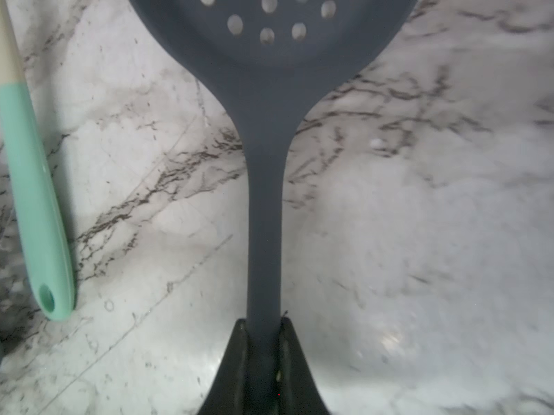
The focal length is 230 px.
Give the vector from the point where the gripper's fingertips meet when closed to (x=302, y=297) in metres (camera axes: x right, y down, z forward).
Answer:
(0.016, -0.011, 0.010)

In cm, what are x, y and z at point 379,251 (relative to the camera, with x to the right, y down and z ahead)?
(4.3, 1.7, 10.1)

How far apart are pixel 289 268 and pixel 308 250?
0.038 feet

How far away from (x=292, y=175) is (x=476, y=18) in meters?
0.091

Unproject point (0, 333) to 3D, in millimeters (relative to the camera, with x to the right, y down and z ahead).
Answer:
(-161, 68, 127)

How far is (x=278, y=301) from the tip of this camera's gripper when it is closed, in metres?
0.023

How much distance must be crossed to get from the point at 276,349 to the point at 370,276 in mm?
48

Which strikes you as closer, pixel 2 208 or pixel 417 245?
pixel 417 245

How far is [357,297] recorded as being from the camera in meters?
0.103

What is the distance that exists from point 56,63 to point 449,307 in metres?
0.220

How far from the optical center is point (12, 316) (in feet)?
0.412

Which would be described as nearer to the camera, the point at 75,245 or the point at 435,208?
the point at 435,208

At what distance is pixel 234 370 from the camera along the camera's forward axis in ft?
0.222

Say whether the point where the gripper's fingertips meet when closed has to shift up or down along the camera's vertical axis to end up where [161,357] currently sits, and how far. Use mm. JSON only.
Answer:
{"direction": "down", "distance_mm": 22}

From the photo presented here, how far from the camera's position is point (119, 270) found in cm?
11.7

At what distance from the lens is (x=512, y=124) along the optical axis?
0.094 m

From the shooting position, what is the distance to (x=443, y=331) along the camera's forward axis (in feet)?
0.325

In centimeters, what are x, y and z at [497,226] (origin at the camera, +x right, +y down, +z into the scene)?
(8.5, 0.7, 9.5)

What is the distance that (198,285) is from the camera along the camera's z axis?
0.112 m

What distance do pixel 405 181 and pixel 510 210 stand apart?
0.038m

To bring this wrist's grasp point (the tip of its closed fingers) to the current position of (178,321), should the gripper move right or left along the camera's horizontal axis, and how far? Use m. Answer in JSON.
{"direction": "left", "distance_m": 0.044}

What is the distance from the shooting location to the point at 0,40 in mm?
98

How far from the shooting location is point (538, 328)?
9.5cm
